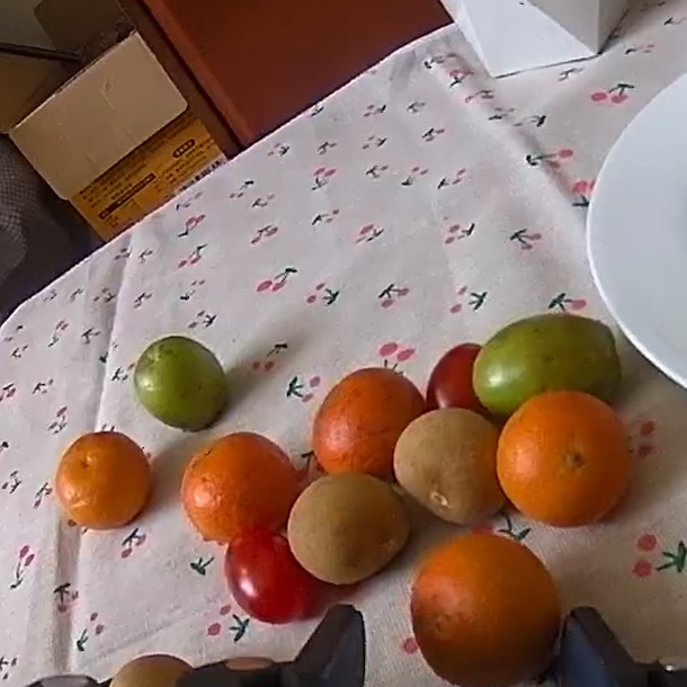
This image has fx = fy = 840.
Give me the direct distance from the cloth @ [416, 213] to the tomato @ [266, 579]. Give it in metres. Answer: My estimate is 0.162 m.
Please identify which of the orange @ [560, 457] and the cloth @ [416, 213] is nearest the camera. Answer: The orange is closer to the camera.
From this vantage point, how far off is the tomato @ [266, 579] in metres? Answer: 0.198 m.
